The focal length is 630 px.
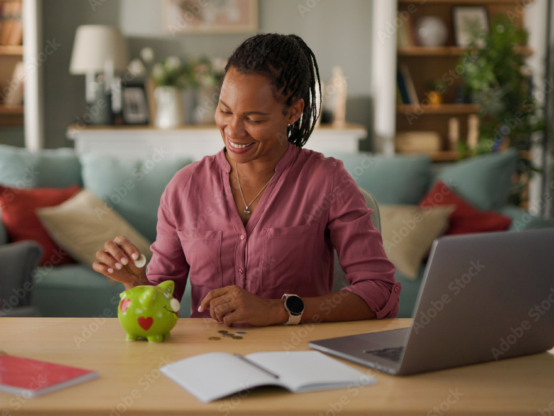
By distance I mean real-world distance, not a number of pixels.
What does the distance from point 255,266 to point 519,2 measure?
3.97m

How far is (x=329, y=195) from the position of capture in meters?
1.38

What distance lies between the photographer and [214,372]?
852 millimetres

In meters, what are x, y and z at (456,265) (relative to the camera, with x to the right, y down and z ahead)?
(0.24, 0.08, 0.83)

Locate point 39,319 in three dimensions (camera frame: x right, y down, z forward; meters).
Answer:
(-0.44, 0.21, 1.17)

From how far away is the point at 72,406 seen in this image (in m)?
0.76

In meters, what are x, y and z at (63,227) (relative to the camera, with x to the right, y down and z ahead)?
(-0.91, 0.08, 2.69)

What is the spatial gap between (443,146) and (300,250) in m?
3.58

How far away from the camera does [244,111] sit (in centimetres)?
130

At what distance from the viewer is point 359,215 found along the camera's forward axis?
4.45 ft

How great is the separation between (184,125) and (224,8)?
3.04 ft

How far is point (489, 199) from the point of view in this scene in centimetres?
301

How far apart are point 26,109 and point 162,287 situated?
3.53 meters

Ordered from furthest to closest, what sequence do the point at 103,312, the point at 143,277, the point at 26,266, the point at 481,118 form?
the point at 481,118 > the point at 103,312 > the point at 26,266 > the point at 143,277

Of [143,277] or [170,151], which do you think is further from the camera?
[170,151]

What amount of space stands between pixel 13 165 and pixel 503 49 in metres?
2.84

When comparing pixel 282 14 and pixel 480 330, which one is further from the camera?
pixel 282 14

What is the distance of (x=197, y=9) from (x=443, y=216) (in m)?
2.63

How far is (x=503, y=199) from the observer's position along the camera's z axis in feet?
10.0

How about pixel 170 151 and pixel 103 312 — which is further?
pixel 170 151

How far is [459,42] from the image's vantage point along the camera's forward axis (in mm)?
4458

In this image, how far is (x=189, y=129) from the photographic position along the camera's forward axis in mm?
4138

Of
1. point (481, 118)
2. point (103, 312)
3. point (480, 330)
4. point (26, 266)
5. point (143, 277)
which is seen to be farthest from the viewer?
point (481, 118)
